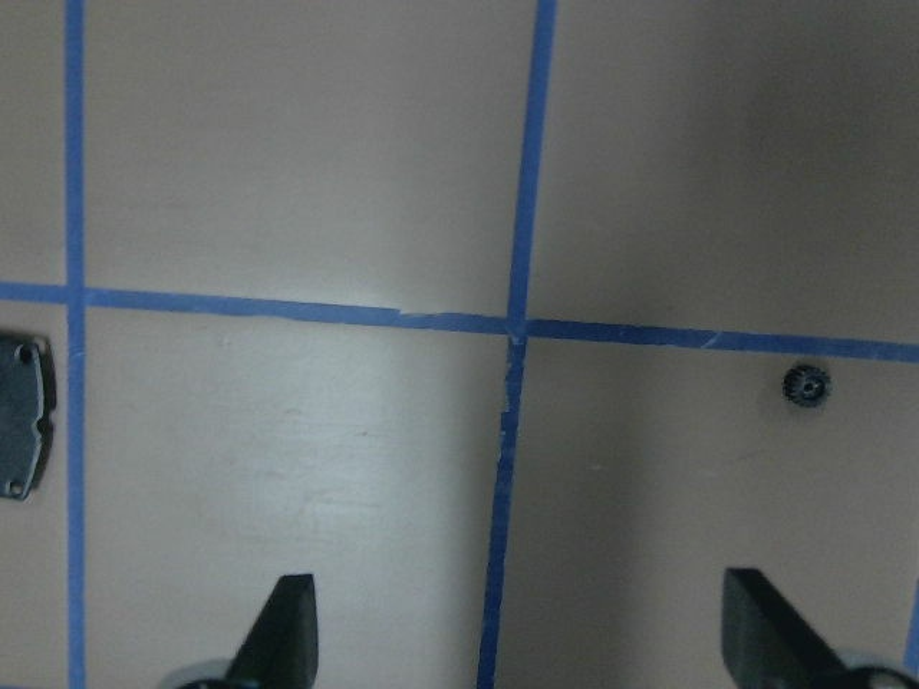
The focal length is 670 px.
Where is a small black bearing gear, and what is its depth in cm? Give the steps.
Pixel: (806, 386)
Edges: (786, 375), (825, 395)
Apparent size = sqrt((825 - 786)^2 + (395 - 375)^2) = 44 px
Physical size: about 2.3 cm
Distance = focal length * physical size / apparent size = 670 * 2.3 / 44 = 35.0 cm
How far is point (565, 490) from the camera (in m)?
0.369
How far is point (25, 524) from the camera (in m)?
0.380
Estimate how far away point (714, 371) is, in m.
0.357
